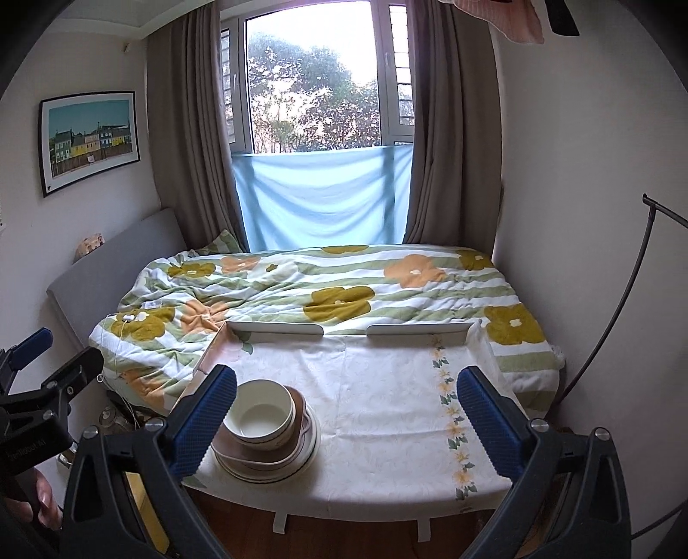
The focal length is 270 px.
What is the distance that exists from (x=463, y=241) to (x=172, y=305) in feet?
5.340

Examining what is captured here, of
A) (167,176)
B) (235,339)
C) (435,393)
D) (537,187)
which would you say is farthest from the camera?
(167,176)

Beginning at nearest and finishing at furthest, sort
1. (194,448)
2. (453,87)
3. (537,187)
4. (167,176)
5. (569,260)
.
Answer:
(194,448), (569,260), (537,187), (453,87), (167,176)

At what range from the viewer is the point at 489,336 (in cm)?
80.3

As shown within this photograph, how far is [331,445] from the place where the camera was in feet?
1.255

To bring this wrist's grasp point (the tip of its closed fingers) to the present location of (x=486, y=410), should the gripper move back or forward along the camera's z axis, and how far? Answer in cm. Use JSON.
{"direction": "back", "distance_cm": 4.4}

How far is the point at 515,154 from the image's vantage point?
3.305 feet

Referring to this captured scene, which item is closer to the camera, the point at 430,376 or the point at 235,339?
the point at 430,376

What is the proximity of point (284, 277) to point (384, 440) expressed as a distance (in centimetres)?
95.7

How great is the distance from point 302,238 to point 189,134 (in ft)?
3.433

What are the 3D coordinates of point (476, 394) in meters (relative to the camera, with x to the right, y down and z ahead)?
(0.055, 0.043, 0.096)

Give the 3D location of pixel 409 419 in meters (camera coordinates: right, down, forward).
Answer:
(0.111, 0.221, 0.414)

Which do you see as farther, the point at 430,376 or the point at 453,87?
the point at 453,87

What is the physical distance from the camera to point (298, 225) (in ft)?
5.501

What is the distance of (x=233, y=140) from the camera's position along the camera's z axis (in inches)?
54.68

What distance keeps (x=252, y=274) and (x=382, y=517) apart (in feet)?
3.871

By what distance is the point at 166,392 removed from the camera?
678mm

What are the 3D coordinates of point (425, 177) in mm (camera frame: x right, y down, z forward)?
(446, -642, 1324)

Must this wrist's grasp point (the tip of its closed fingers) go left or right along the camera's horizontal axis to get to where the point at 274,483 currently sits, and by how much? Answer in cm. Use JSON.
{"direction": "left", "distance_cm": 10.2}

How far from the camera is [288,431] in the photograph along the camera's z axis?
324 millimetres

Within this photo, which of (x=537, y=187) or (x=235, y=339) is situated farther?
(x=537, y=187)

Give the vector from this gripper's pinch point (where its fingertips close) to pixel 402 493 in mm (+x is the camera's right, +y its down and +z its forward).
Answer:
(81, 256, 168)

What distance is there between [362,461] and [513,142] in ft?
4.870

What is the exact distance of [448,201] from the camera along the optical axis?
1.377 meters

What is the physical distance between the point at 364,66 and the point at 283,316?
1.511 metres

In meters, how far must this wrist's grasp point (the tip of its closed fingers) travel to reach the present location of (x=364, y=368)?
0.420

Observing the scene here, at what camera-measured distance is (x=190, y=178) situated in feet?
4.551
